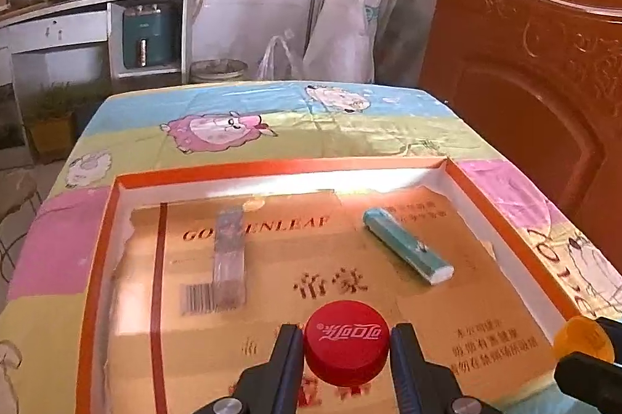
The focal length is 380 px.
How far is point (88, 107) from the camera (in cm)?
134.7
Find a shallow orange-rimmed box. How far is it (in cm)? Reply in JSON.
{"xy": [103, 251], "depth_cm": 20.8}
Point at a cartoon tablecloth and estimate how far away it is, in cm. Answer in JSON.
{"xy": [228, 121], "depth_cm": 42.2}
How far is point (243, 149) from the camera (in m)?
0.378
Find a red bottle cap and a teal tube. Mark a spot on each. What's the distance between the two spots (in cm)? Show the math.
Red bottle cap: at (345, 341), depth ≈ 12.2 cm
Teal tube: at (407, 244), depth ≈ 27.1 cm
Difference in the image plane ≈ 5.2 cm
Depth difference = 27.1 - 12.2 = 14.9 cm
Distance = √(difference in the image plane² + depth difference²) = √(5.2² + 14.9²) = 15.8 cm
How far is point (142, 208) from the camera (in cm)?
27.8
